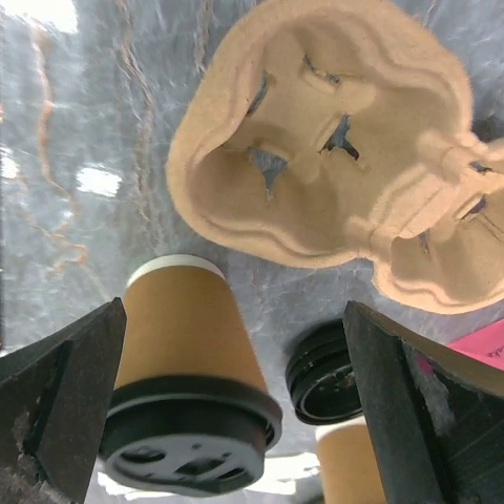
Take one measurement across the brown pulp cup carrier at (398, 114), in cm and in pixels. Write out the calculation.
Physical size: about 9.8 cm
Edges: (352, 259), (426, 31)
Apparent size = sqrt((426 - 352)^2 + (259 - 31)^2) = 240 px
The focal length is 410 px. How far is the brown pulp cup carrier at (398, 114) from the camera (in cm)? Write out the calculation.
Depth = focal length * physical size / apparent size = 410 * 9.8 / 240 = 16.7 cm
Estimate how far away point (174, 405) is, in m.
0.160
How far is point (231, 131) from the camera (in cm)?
14.5
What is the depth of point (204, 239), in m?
0.233
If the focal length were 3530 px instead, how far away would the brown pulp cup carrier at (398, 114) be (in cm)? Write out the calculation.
Depth = focal length * physical size / apparent size = 3530 * 9.8 / 240 = 144.1 cm
